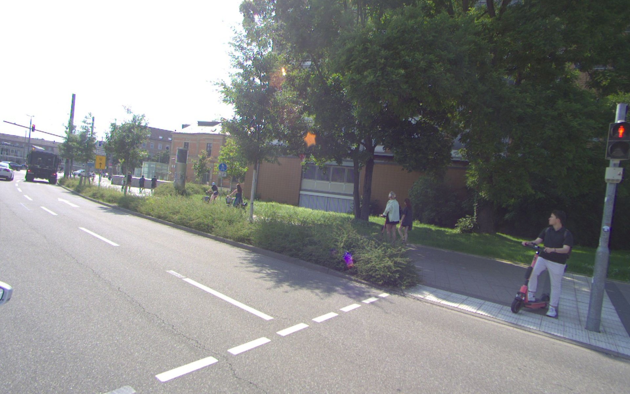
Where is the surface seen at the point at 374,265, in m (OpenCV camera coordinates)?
(1.21, 1.19, 6.71)

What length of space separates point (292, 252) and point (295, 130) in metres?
3.65

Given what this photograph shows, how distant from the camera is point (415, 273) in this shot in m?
7.36

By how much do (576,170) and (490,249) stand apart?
3.93 metres

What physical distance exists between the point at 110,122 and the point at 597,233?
26.9 m

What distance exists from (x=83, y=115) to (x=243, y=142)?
960 inches

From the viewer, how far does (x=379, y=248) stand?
7418mm

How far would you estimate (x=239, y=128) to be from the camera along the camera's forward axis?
9.80m

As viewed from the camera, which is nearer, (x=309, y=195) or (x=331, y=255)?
(x=331, y=255)

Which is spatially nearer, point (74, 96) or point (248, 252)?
point (248, 252)

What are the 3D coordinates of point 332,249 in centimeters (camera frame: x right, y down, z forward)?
(38, 97, 753)

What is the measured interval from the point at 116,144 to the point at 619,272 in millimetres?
21842

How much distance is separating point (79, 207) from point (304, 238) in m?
12.9

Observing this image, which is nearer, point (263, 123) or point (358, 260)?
point (358, 260)

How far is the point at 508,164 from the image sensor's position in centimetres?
1170

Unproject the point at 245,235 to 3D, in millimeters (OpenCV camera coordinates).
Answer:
(-2097, 832, 9543)

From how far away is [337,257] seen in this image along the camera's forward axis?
23.7 feet

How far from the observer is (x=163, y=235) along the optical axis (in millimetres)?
9759

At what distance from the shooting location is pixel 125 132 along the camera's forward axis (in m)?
16.8

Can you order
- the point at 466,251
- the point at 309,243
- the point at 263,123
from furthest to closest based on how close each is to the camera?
the point at 466,251 > the point at 263,123 > the point at 309,243

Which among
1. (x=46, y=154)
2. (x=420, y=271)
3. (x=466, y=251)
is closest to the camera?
(x=420, y=271)

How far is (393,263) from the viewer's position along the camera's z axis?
676 centimetres

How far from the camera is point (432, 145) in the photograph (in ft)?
39.0
